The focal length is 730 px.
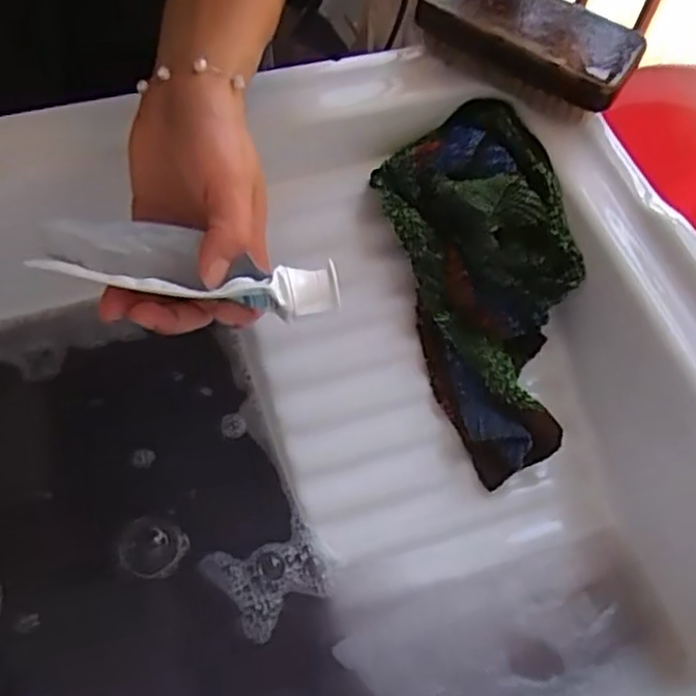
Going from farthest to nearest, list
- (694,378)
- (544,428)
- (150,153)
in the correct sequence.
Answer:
(544,428) > (694,378) > (150,153)

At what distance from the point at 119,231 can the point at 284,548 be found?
8.42 inches

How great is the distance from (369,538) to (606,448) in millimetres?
162

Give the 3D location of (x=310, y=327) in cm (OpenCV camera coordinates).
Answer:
(-2.5, -1.3, 48.6)

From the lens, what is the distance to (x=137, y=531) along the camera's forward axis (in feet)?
1.464

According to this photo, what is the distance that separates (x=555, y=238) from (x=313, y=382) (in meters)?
0.181

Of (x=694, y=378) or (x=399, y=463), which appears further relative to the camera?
(x=399, y=463)

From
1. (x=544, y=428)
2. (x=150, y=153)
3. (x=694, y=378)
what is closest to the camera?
(x=150, y=153)

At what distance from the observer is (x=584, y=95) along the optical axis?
45.3 cm

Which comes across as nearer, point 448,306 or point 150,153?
point 150,153

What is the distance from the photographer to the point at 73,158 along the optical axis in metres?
0.474

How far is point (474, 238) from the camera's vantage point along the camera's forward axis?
1.499 ft

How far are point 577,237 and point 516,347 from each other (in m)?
0.079

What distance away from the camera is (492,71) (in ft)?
1.586

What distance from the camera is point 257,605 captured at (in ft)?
1.408

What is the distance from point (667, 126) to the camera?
0.783 meters

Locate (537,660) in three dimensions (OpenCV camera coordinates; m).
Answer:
(0.111, 0.183, 0.428)

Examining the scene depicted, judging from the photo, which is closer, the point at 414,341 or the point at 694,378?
the point at 694,378

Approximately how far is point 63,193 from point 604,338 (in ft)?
1.181

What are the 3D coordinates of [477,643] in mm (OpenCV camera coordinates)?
(77, 174, 431)

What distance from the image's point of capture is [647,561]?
1.473 ft

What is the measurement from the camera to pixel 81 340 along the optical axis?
1.660 ft

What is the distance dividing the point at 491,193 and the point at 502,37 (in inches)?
4.14
